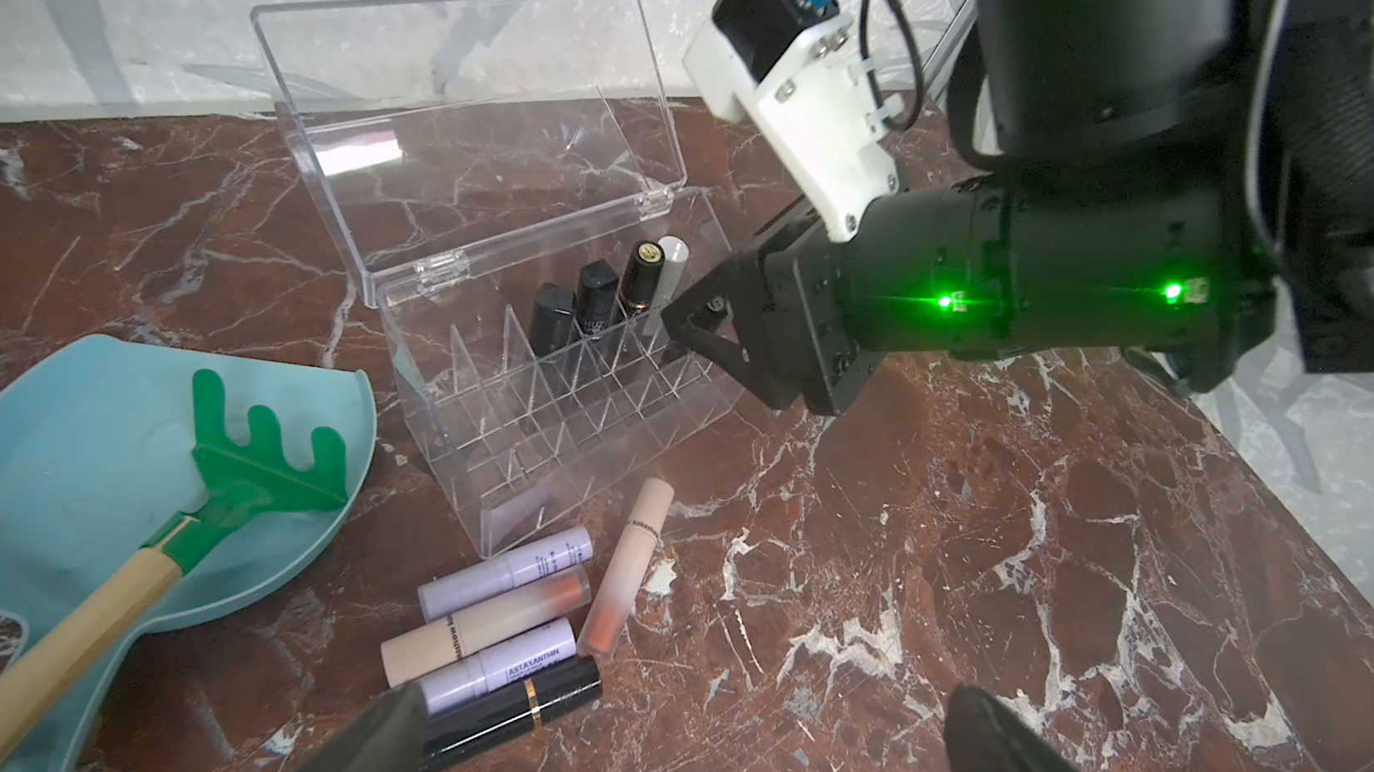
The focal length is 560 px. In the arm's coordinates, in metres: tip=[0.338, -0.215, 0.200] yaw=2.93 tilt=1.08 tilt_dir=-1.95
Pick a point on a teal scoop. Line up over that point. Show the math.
Teal scoop: pixel (62, 460)
Spot straight below the gripper: (554, 767)
Error right in the picture ~ -0.228 m
Error up in the picture ~ 0.106 m
Picture right, in the arm's axes = (cos(yaw), sin(yaw)) = (cos(2.93), sin(2.93)) = (-0.978, 0.210)
Picture up, in the arm's axes = (-sin(yaw), cos(yaw)) = (-0.210, -0.978)
Move = error right * picture right + error up * picture up = -0.228 * (-0.978, 0.210) + 0.106 * (-0.210, -0.978) = (0.201, -0.152) m
Target = tip + move = (0.338, -0.215) + (0.201, -0.152) = (0.539, -0.367) m
Length of the move = sqrt(0.201**2 + (-0.152)**2) = 0.252 m
Already lined up (within 0.02 m)? 0.252 >= 0.02, so no
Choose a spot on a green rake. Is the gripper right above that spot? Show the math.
Green rake: pixel (258, 460)
Spot straight below the gripper: (554, 767)
Error right in the picture ~ -0.150 m
Error up in the picture ~ 0.111 m
Picture right, in the arm's axes = (cos(yaw), sin(yaw)) = (cos(2.93), sin(2.93)) = (-0.978, 0.210)
Picture up, in the arm's axes = (-sin(yaw), cos(yaw)) = (-0.210, -0.978)
Move = error right * picture right + error up * picture up = -0.150 * (-0.978, 0.210) + 0.111 * (-0.210, -0.978) = (0.123, -0.140) m
Target = tip + move = (0.338, -0.215) + (0.123, -0.140) = (0.461, -0.355) m
Length of the move = sqrt(0.123**2 + (-0.140)**2) = 0.186 m
Lined up (within 0.02 m)? 0.186 >= 0.02, so no
